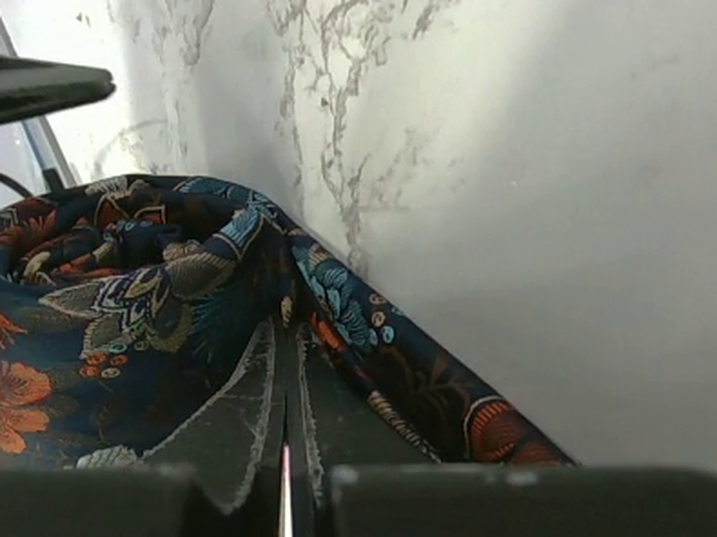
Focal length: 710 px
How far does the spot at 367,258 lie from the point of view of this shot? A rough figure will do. Somewhere near 12 centimeters.
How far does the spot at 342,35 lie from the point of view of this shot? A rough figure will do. Somewhere near 10 centimeters.
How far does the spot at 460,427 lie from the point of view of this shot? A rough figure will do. Somewhere near 11 centimeters.
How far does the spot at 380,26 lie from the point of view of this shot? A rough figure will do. Somewhere near 10 centimeters.
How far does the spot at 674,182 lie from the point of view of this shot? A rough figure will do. Somewhere near 7 centimeters.
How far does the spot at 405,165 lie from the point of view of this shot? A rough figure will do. Somewhere near 10 centimeters.
